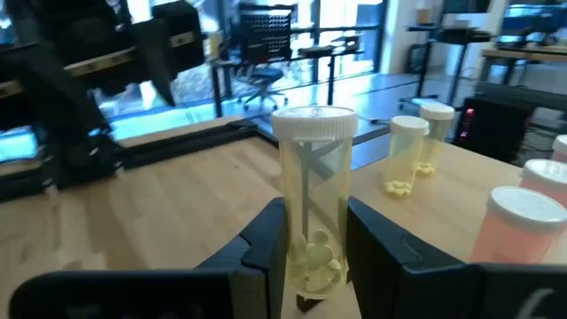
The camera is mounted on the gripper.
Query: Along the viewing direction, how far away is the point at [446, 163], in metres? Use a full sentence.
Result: The distance between the lens and the point at [446, 163] is 0.29 m.
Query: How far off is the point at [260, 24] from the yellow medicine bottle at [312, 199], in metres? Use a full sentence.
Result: The distance separating the yellow medicine bottle at [312, 199] and the point at [260, 24] is roughly 2.34 m.
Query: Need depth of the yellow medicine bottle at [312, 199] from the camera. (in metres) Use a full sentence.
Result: The z-distance from the camera to the yellow medicine bottle at [312, 199] is 0.09 m.
